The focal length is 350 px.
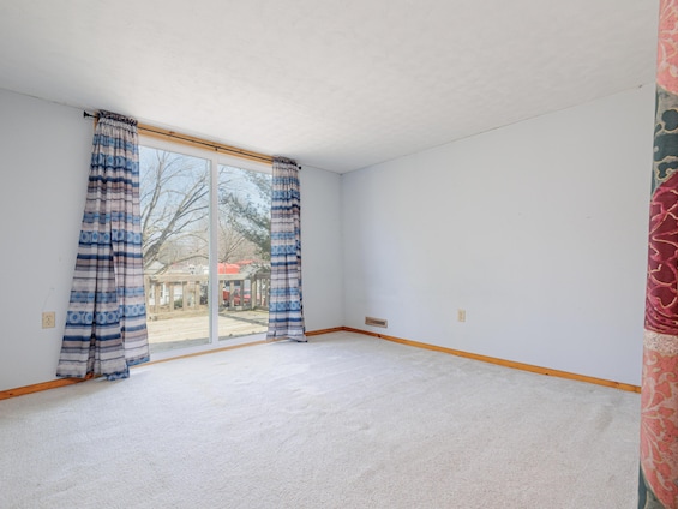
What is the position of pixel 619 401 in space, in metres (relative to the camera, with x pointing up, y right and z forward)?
(-0.97, 1.86, 2.27)

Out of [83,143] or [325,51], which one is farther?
[83,143]

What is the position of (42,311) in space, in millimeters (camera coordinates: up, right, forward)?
(-430, -2237, 2681)

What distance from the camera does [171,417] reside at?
2163 millimetres

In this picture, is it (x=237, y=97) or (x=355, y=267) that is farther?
(x=355, y=267)

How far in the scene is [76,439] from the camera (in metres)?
1.90

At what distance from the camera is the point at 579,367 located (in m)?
2.72

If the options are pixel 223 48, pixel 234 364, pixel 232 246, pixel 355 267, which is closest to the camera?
pixel 223 48

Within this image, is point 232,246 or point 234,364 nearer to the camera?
point 234,364

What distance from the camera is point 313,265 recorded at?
177 inches

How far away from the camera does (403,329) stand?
403 centimetres

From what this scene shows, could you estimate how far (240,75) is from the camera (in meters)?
2.36

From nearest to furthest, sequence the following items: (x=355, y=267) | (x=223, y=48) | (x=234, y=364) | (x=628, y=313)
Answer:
(x=223, y=48) < (x=628, y=313) < (x=234, y=364) < (x=355, y=267)

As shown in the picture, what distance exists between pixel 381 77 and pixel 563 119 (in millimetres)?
1624

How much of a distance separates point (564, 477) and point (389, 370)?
1594 millimetres

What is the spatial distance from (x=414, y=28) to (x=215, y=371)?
9.53 ft

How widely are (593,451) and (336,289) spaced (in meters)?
3.33

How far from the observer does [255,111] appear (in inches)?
115

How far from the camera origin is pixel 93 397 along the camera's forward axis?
2478mm

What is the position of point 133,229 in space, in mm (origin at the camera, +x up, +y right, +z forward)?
(210, -1743, 3004)

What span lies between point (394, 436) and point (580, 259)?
2.06 meters

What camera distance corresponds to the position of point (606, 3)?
1694 millimetres

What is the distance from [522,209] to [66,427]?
3.64 meters
